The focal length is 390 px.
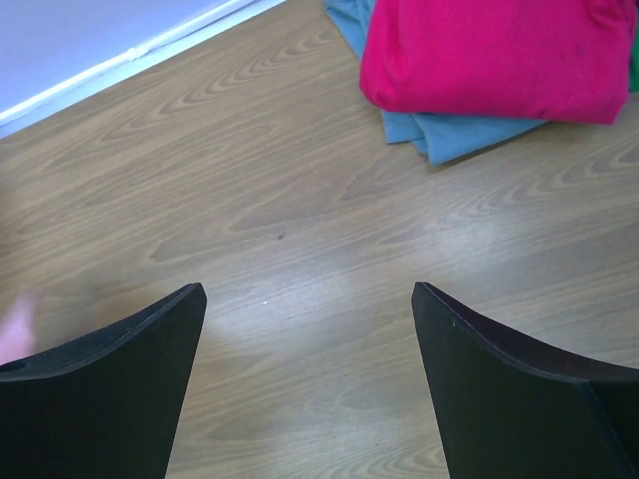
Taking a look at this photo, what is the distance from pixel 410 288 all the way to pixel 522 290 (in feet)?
0.334

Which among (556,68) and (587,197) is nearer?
(556,68)

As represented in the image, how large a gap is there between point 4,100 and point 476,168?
24.40 inches

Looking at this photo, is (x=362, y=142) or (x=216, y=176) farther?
(x=216, y=176)

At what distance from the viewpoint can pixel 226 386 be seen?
1.412ft

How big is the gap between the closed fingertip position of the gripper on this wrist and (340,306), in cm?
26.1

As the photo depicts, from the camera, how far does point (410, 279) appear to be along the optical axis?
38.8 cm

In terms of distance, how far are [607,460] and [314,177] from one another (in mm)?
386

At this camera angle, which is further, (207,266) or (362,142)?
(207,266)

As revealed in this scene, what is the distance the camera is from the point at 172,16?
0.473m

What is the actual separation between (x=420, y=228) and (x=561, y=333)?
158mm

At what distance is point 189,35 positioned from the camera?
0.481 metres

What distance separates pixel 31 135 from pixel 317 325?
1.566 feet

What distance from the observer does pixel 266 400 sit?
41.8cm

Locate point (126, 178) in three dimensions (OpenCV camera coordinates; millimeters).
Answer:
(-245, -79, 487)

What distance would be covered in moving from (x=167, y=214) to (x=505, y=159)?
37.6cm

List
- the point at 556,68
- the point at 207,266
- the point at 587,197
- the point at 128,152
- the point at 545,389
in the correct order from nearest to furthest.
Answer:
the point at 545,389
the point at 556,68
the point at 587,197
the point at 207,266
the point at 128,152

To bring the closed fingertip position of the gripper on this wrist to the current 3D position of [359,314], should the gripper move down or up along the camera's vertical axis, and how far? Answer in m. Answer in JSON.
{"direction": "down", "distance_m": 0.055}

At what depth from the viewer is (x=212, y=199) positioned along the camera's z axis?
17.83 inches

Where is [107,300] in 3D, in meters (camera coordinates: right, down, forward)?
(-0.265, 0.073, 0.480)

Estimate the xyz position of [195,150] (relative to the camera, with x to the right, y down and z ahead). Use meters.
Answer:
(-0.151, -0.109, 0.464)

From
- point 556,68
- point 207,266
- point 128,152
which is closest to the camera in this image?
point 556,68

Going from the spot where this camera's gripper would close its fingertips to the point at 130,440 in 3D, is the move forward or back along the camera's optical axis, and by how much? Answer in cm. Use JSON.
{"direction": "back", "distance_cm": 5.5}

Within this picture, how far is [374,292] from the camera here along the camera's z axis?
39.7cm

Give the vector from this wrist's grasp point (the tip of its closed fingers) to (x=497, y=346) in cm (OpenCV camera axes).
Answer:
(4.5, 0.4, -6.3)

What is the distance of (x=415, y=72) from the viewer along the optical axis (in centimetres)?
32.1

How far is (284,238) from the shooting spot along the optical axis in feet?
1.399
